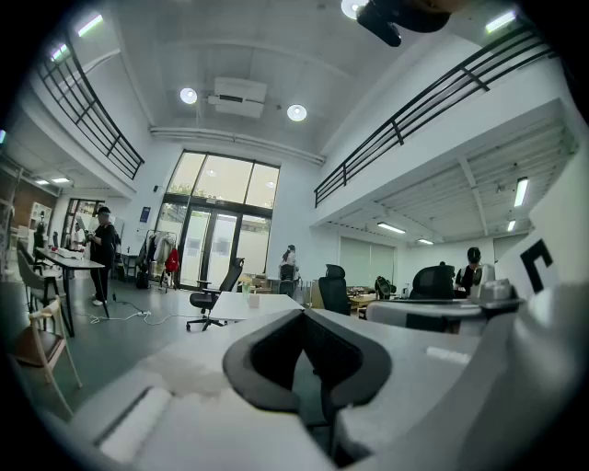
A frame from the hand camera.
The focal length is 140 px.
the tiny cup near (253, 299) range from camera (m) = 1.05
the point at (198, 272) depth from viewpoint (m) = 3.40
nearest to cam (the point at (279, 143)|the point at (402, 211)) = point at (402, 211)
the point at (263, 232) depth value (m) = 4.18
the point at (426, 263) camera distance (m) = 4.59
